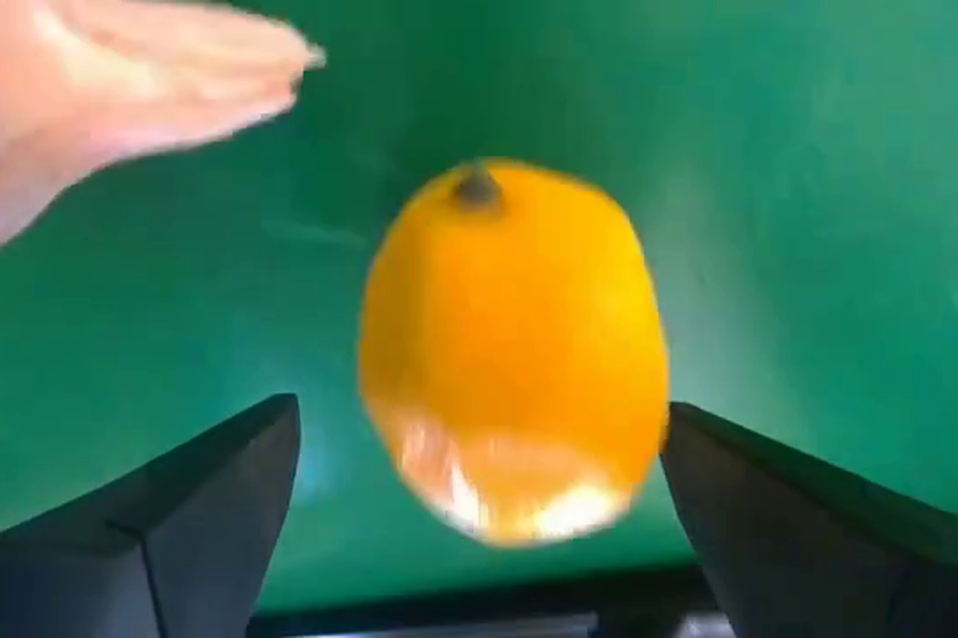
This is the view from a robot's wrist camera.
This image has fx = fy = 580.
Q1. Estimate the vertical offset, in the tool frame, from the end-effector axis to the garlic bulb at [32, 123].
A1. up by 5.4 centimetres

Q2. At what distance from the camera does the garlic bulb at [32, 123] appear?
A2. roughly 6.9 centimetres

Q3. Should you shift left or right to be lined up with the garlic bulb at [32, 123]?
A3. left

